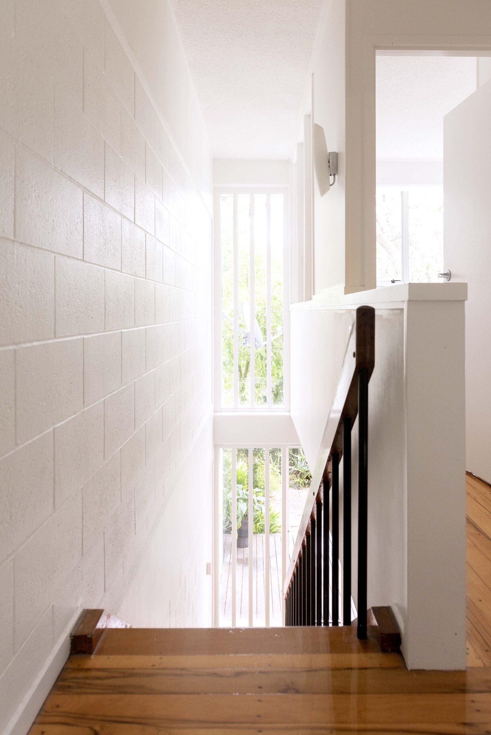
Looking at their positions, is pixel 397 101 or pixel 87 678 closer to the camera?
pixel 87 678

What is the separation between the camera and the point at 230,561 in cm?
559

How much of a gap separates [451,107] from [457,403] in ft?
12.1

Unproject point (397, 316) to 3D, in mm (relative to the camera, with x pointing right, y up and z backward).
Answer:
(303, 103, -1116)

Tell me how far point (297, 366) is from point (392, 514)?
2.93 m

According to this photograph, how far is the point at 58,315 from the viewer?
1.10 metres

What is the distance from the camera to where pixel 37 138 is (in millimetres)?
985

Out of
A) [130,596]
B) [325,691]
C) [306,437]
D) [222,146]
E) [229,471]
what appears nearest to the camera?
[325,691]

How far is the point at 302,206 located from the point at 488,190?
84.9 inches

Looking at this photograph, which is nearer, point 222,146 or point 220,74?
point 220,74

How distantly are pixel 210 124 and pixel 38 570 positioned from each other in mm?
3985

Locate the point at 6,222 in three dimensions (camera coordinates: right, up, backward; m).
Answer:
(-0.37, 0.23, -0.87)

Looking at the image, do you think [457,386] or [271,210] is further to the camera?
[271,210]

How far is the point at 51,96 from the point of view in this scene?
105cm

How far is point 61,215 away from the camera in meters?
1.11

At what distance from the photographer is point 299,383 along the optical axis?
3932 millimetres

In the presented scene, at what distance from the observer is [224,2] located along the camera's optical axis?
8.63 feet

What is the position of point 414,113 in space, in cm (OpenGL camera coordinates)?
(124, 186, -410)

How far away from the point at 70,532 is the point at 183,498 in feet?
6.50

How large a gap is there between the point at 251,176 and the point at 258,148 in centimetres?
39

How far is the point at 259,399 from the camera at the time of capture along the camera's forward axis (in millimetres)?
5523

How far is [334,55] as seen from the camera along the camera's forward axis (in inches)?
100

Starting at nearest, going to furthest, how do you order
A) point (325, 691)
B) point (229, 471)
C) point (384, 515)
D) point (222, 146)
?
point (325, 691), point (384, 515), point (222, 146), point (229, 471)
